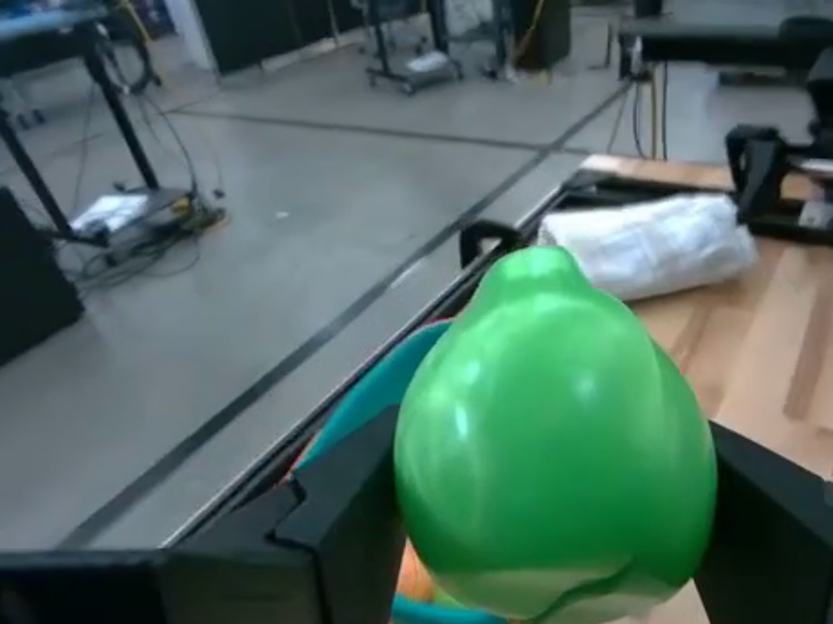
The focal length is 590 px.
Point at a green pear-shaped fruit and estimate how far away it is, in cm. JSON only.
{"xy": [556, 469], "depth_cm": 7.2}
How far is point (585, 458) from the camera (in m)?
0.072
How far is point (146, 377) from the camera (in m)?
2.041
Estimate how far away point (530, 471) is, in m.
0.073
